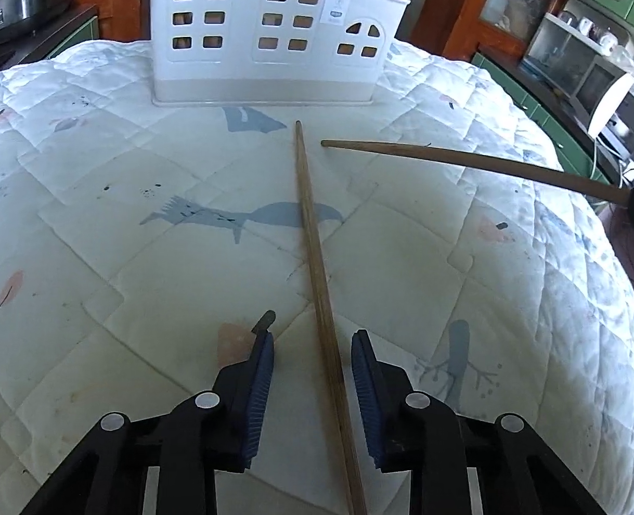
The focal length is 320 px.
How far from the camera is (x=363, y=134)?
233mm

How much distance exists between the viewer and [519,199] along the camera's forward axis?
239 millimetres

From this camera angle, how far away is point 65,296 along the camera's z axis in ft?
0.377

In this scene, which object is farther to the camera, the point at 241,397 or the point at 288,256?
the point at 288,256

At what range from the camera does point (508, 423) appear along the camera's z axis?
0.063 meters

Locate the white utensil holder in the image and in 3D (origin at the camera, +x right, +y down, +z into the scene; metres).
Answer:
[272,21], at (-0.030, -0.162, 0.175)

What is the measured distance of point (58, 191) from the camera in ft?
0.474

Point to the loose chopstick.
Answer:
(322, 297)

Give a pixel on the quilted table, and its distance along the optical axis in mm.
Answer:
(49, 245), 125 mm

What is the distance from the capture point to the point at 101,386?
100 mm

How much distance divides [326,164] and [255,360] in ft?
0.459

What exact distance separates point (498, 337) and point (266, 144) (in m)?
0.184

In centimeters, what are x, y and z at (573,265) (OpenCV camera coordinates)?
(21.9, 0.7, 20.9)

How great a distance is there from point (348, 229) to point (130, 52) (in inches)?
12.63

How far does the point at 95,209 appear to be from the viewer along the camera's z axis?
14.5cm

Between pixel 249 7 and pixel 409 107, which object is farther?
pixel 409 107

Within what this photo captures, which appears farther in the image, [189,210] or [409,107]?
[409,107]

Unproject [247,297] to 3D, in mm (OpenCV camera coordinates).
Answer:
(-30, 18, 137)

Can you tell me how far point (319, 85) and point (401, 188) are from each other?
110 mm

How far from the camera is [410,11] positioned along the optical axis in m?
1.395
